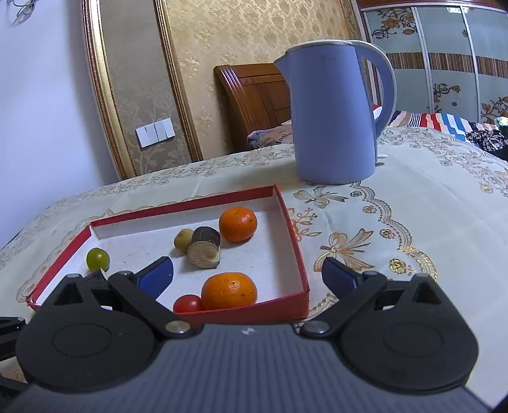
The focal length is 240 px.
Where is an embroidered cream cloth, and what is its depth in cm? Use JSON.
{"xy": [431, 211], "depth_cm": 23.8}
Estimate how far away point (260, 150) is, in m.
0.645
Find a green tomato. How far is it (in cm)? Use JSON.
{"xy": [97, 258], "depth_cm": 25.8}
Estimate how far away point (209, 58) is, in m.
1.128
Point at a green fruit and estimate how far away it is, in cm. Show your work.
Pixel: (182, 240)
Edge pixels: (179, 250), (186, 228)
Apparent size = √((186 − 179)² + (250 − 228)²) = 23 px
Physical size ≈ 2.7 cm
Distance from the camera = focal length × physical size / apparent size = 240 × 2.7 / 23 = 28.2 cm
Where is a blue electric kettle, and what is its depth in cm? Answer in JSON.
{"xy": [336, 129], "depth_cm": 33.8}
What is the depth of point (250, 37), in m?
1.267
